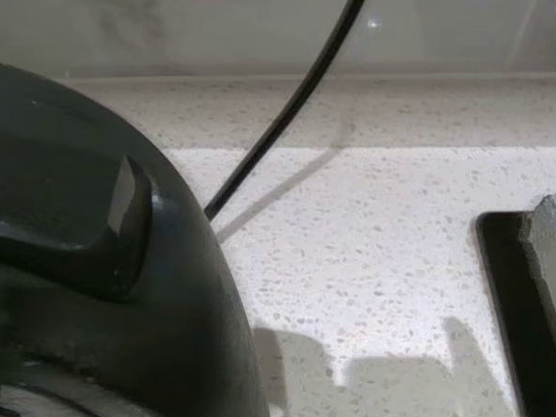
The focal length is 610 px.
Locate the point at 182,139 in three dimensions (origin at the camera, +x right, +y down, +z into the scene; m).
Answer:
(-0.057, -0.041, 0.362)

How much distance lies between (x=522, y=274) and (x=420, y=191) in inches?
2.86

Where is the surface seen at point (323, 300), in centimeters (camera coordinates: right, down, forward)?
(2.3, 4.7, 30.8)

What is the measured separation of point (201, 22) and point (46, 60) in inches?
3.56

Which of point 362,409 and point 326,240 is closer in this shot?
point 362,409

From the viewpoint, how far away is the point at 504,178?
0.360 m

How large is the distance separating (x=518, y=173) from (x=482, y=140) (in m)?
0.028

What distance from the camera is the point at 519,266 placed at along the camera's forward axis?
32.2cm

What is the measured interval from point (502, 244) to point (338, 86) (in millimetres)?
127

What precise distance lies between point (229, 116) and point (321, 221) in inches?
3.27

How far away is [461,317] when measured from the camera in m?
0.305

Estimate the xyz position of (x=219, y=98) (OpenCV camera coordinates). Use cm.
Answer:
(-3.4, -6.3, 35.3)

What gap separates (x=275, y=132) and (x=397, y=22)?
8.9cm

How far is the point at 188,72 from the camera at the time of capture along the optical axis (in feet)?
1.139

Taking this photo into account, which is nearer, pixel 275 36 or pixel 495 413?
pixel 495 413

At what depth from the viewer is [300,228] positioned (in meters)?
0.336

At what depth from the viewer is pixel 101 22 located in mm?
320

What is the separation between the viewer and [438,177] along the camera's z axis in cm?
36.1

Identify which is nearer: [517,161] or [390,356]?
[390,356]

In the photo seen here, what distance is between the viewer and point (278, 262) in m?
0.321

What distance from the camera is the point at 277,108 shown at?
358 mm
